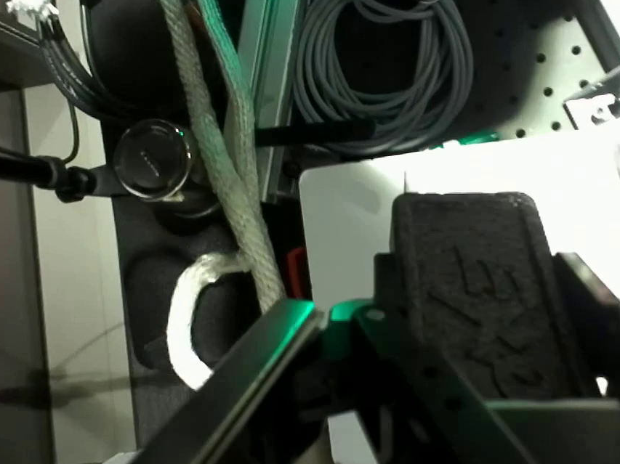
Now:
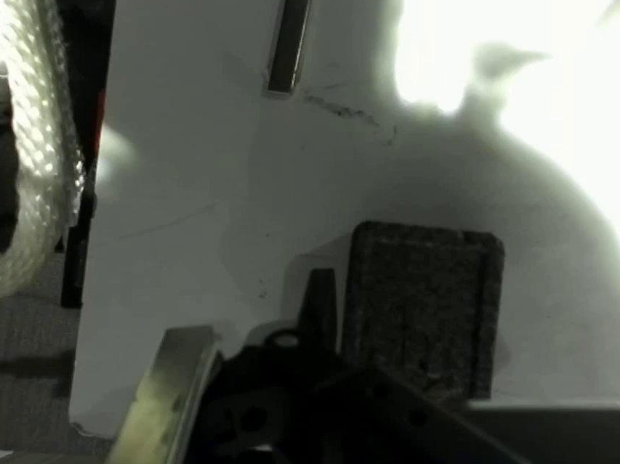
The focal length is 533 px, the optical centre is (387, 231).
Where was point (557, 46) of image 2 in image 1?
[573, 195]
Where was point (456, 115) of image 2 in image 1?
hidden
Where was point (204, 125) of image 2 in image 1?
[368, 279]
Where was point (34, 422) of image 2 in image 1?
hidden
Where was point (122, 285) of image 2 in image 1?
hidden
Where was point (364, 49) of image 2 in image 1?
hidden
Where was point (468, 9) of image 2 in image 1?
[514, 181]
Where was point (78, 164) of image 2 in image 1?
hidden
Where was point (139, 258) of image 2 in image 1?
hidden
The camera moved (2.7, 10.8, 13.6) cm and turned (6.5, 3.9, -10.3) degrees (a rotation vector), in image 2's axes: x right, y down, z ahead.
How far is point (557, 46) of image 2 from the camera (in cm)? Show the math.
Match in image 1: (573, 195)
Lens distortion: small
With the camera's turn undone = (573, 195) rotated by (-6.5, -3.9, 10.3) degrees = (532, 285)
Shift in y = 285 − 46 = 239 px
Pixels from centre = 285 − 231 = 54 px
Depth = (focal length × move down − pixels from centre × move ahead) / shift = (533 × 10.8 − 54 × 13.6) / 239 = (5756.4 − 734.4) / 239 = 5022 / 239 = 21.0 cm
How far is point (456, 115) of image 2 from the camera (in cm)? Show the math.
Match in image 1: hidden, so can't triangulate
Estimated depth ≈ 20.8 cm
